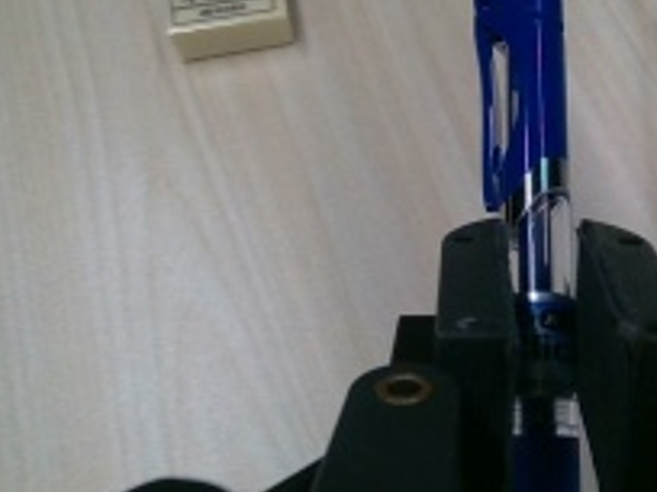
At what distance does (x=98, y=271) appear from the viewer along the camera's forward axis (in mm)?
185

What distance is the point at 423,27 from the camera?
0.203 m

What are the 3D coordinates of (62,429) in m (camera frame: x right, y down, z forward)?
(-0.058, 0.041, 0.171)

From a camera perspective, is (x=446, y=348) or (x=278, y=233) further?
(x=278, y=233)

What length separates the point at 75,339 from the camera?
0.587 ft

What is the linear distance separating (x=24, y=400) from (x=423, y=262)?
9.6cm

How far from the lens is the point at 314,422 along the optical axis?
16.5cm

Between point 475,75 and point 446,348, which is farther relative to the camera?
point 475,75

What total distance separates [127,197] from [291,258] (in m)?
0.046

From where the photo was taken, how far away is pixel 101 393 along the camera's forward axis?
17.3cm

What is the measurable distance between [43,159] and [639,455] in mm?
174

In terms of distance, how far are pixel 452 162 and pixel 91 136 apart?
0.096 metres

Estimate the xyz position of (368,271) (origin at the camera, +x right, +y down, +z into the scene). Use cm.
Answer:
(1.1, 0.6, 17.6)

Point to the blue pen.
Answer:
[523, 65]

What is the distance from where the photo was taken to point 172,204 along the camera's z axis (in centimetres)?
19.0

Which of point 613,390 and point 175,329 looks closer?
point 613,390

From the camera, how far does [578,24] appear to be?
0.648 ft

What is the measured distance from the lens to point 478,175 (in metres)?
0.183
